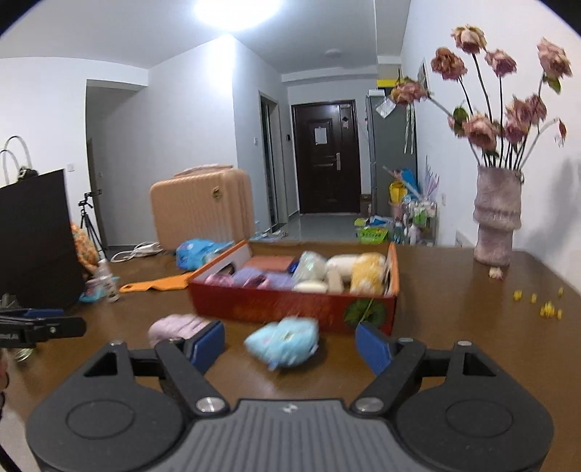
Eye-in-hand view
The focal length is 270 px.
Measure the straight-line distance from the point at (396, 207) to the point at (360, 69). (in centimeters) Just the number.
289.7
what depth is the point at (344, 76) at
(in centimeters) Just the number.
383.4
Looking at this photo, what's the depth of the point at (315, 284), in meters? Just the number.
0.451
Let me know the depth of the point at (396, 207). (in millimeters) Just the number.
2595
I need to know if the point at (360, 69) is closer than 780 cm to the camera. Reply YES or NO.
YES
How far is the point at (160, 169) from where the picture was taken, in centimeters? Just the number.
308.1
